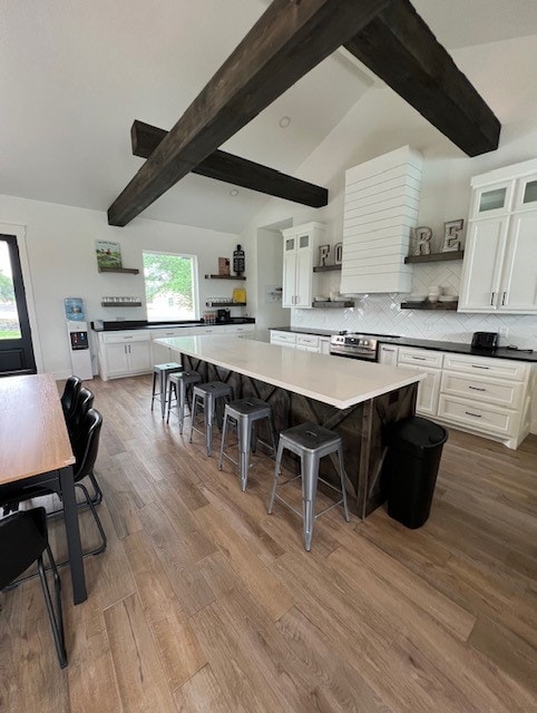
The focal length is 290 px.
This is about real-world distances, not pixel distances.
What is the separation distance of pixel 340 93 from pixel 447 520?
4.88 m

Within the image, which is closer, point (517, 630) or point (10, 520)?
point (10, 520)

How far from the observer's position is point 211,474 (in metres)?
2.39

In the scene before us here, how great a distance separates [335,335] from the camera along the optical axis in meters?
4.17

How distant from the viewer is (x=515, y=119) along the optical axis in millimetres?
2912

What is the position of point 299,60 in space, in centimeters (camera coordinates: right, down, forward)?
(17, -166, 166)

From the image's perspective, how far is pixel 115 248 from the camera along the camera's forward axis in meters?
5.26

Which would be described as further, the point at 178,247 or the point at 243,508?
the point at 178,247

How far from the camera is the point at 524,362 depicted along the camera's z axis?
102 inches

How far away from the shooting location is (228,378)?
3088 millimetres

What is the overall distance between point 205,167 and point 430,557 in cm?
430

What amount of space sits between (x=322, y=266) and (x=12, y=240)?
4.75 m

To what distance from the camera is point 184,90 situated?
3.22 metres

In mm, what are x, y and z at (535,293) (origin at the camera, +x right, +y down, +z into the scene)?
(2452, -578, 2709)

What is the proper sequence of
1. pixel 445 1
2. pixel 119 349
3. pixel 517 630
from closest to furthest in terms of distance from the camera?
pixel 517 630 → pixel 445 1 → pixel 119 349

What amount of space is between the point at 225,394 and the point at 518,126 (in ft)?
12.7

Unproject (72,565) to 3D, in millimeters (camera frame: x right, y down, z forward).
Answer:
(-888, 949, 1340)

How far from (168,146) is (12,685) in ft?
12.0

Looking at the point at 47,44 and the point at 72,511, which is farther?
the point at 47,44

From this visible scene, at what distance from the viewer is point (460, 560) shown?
1.61 meters

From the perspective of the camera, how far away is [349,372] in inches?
80.2

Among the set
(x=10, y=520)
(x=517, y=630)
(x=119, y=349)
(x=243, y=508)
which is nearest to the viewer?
(x=10, y=520)

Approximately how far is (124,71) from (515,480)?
16.9 ft
